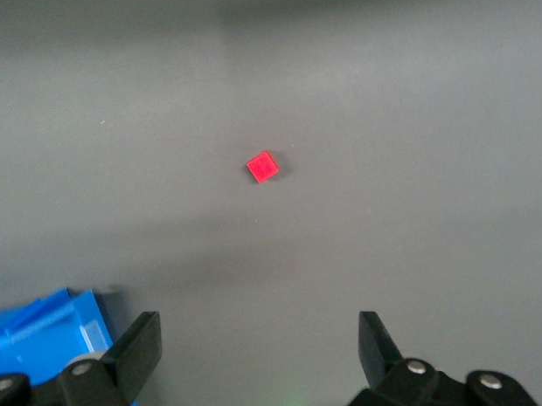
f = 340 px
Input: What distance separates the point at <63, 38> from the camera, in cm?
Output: About 51.1 cm.
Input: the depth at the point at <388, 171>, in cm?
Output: 54.4 cm, roughly.
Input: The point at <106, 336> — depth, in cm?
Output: 61.1 cm, roughly.
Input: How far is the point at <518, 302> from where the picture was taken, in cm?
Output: Depth: 59.4 cm.
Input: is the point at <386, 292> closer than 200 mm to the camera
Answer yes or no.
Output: no
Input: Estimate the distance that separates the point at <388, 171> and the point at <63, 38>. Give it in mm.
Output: Looks like 542 mm.
